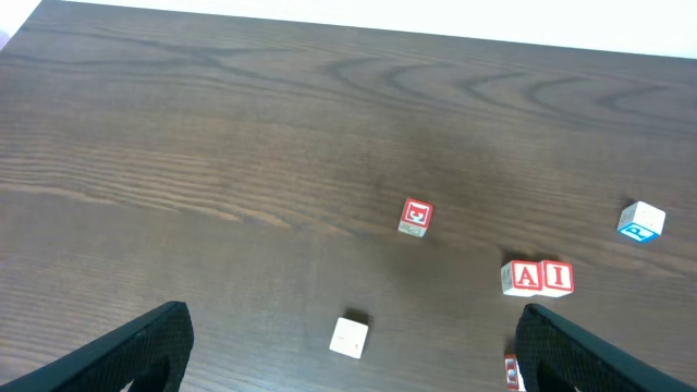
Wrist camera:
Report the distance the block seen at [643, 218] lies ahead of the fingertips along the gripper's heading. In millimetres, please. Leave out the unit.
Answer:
268
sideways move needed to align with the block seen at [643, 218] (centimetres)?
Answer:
right: 32.4
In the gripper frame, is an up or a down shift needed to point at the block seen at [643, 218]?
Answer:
down
